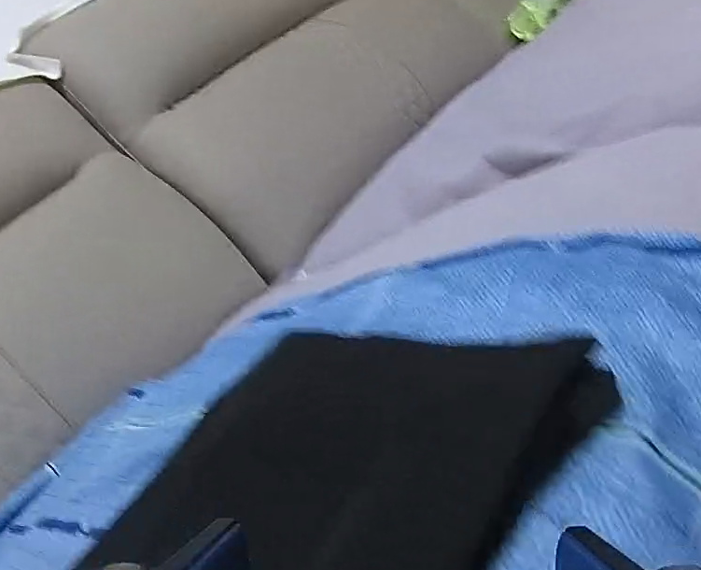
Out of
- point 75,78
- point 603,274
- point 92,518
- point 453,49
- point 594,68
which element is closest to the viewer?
point 603,274

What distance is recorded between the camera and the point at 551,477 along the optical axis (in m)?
0.184

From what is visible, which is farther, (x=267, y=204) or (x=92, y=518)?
(x=267, y=204)

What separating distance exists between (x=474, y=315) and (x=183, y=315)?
44.5 cm

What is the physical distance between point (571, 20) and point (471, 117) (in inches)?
11.85

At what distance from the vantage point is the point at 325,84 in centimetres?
90.7

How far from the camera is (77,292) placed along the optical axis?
63.2 cm

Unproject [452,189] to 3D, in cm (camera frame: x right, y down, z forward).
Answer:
(8.3, -8.0, 56.9)

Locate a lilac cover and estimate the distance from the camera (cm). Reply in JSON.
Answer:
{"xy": [693, 68], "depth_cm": 44.4}

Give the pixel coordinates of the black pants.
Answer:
(374,443)

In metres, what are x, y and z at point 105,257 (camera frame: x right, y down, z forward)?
(-0.244, -0.032, 0.664)

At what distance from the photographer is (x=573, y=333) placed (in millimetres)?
235

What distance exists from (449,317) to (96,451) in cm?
28.2

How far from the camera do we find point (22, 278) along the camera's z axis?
619 millimetres

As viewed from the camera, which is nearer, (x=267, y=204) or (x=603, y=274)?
(x=603, y=274)

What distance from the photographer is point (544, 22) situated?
42.30 inches

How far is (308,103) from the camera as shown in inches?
34.69

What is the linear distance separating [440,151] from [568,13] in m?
0.436

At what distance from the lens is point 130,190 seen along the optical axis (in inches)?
28.54
